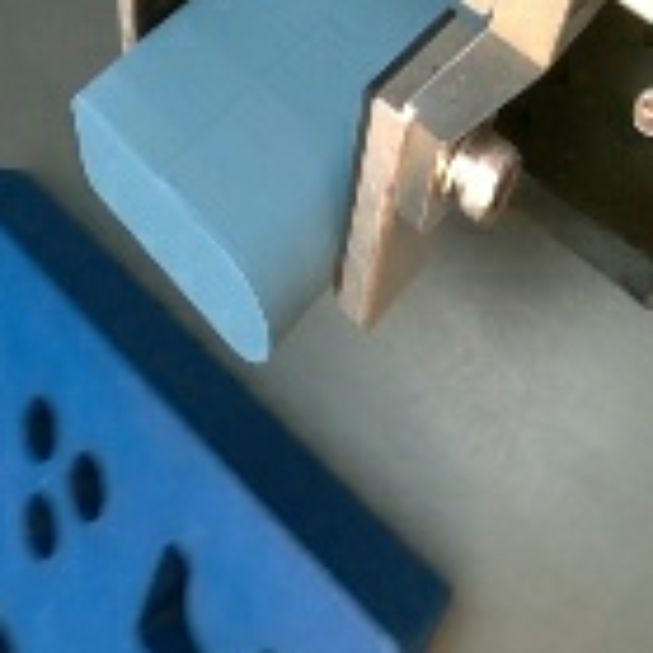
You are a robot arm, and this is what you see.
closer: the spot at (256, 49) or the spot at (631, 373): the spot at (256, 49)
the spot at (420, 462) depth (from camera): 24.7 cm
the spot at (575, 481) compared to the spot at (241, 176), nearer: the spot at (241, 176)
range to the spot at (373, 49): 15.3 cm
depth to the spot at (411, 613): 21.7 cm
